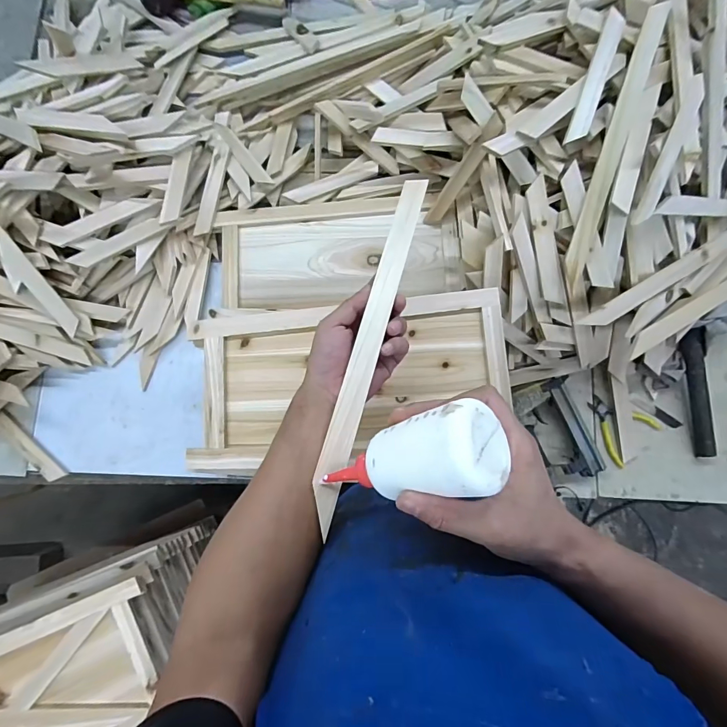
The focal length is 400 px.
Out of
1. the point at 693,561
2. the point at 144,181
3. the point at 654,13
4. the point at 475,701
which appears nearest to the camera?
the point at 475,701

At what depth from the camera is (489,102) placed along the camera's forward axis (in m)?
0.624

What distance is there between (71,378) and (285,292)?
0.410 metres

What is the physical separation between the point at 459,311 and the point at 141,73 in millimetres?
732

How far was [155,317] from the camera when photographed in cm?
72.6

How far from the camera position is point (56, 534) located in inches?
54.57

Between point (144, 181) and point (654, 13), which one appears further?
point (144, 181)

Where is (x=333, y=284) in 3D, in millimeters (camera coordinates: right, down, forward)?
(-53, -141, 720)

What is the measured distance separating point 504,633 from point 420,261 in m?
0.608

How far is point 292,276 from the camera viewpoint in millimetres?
727

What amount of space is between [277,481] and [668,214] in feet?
2.186

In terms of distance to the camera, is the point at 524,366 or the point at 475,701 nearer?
the point at 475,701

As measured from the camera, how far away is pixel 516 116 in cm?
61.3

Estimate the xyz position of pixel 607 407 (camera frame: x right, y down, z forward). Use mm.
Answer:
(427, 77, 702)

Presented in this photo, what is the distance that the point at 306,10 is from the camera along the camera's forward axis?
825 mm

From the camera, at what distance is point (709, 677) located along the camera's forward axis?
11.10 inches

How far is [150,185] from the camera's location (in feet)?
2.298

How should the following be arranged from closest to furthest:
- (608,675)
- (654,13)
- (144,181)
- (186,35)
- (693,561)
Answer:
(608,675), (654,13), (144,181), (186,35), (693,561)

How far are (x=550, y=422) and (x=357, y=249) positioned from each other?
0.460 meters

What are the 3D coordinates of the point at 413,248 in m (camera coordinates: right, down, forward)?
(0.093, -0.212, 0.741)

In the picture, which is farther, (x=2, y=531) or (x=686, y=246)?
(x=2, y=531)

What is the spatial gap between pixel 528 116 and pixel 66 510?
1747 mm

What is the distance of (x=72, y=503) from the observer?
55.23 inches
